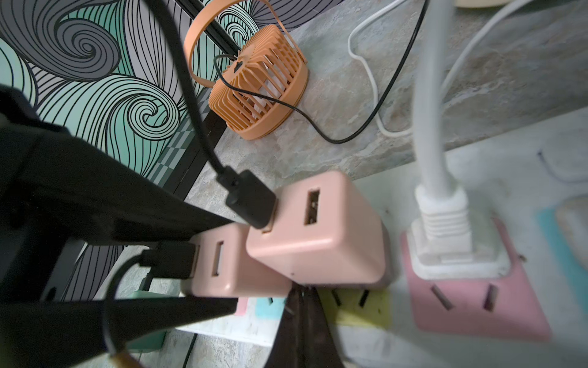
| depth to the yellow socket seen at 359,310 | 9.4 cm |
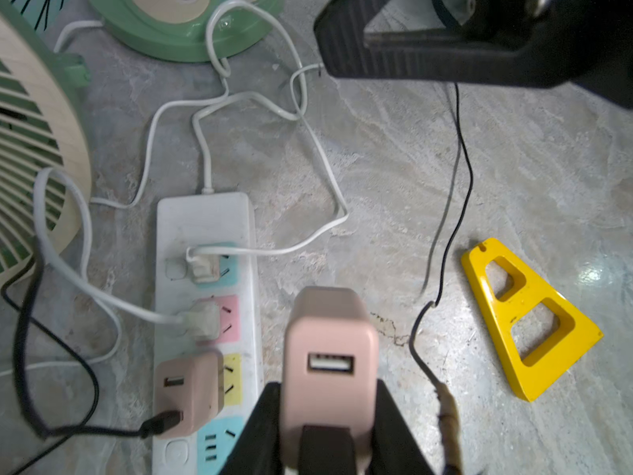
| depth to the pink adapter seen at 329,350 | 6.9 cm |
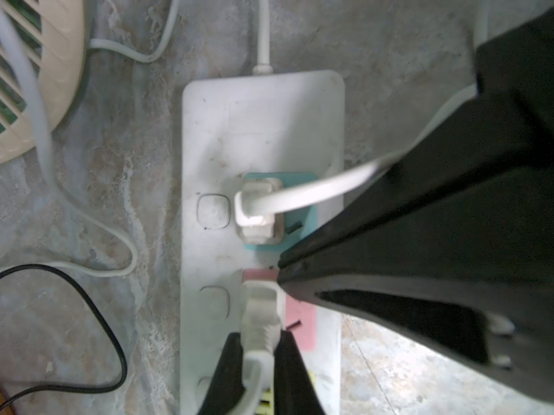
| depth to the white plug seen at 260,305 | 9.2 cm |
